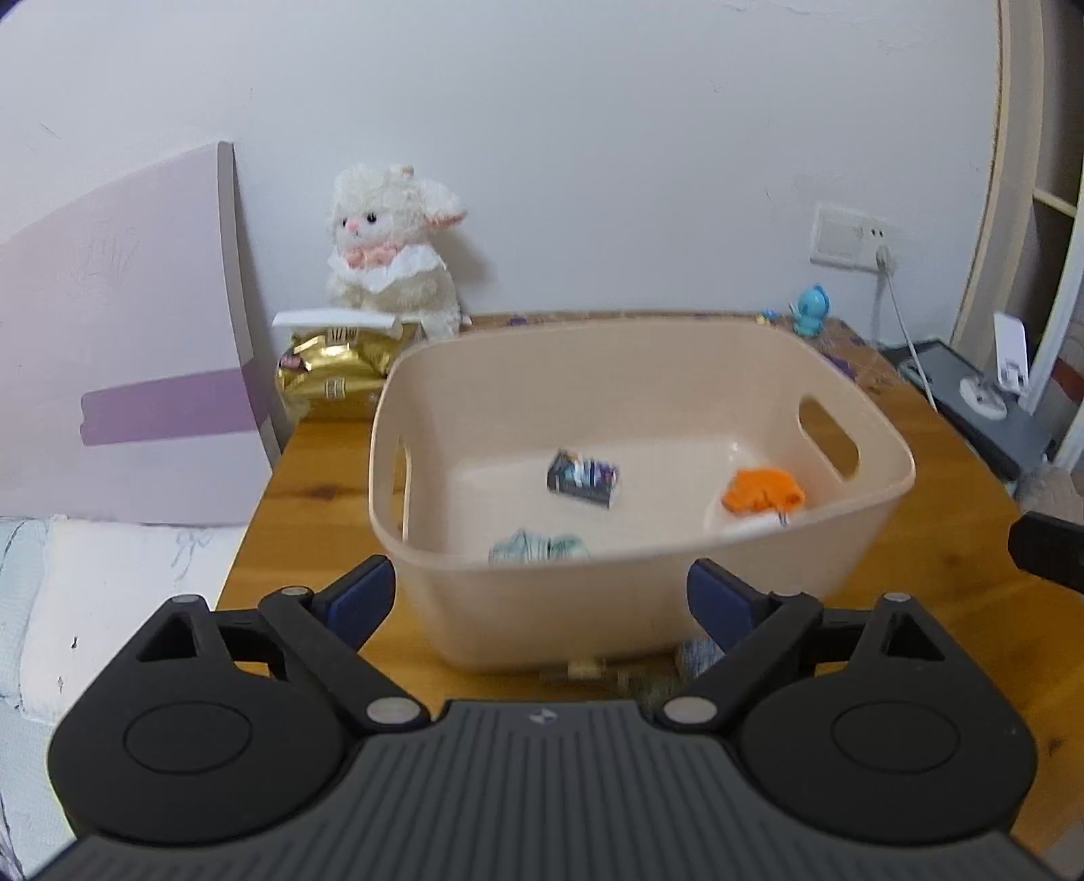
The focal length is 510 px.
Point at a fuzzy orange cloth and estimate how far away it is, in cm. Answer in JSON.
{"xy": [763, 488], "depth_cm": 35.1}
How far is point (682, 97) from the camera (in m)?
0.498
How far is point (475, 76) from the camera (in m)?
0.471
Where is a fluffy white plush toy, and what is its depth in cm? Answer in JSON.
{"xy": [389, 261], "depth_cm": 48.9}
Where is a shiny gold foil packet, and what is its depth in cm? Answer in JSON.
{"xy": [336, 373], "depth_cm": 44.9}
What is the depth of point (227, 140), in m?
0.463
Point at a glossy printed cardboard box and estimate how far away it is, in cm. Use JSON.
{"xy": [584, 478], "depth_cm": 37.0}
